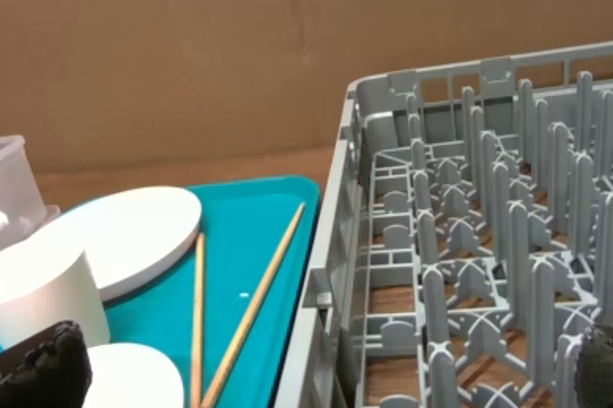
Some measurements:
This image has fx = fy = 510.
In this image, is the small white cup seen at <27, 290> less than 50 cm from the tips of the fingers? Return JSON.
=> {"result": true}
